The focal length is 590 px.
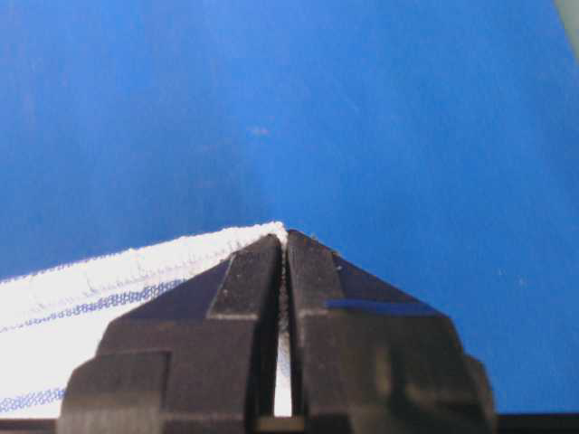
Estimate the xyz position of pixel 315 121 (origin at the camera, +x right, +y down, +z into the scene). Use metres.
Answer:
(0.014, -0.050, 0.283)

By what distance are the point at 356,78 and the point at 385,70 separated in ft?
0.05

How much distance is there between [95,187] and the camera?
0.861 feet

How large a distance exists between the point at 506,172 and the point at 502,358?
0.09 metres

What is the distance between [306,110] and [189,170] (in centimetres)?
6.4

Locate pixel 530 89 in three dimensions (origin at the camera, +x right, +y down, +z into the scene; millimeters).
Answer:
(125, -70, 300)

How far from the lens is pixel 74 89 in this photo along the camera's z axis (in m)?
0.28

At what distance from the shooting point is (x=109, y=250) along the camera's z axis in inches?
10.06

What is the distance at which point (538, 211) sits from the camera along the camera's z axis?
280mm

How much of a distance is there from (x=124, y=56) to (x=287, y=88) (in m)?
0.08

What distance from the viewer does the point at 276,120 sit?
281mm

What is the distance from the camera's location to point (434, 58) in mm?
300

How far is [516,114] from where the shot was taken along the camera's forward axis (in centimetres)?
29.5

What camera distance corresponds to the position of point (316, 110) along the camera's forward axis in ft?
0.93

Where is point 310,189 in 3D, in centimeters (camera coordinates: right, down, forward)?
(1.2, -1.7, 27.2)

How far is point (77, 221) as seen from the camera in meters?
0.26

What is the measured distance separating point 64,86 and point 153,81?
0.134 ft

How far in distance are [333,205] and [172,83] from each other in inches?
3.81
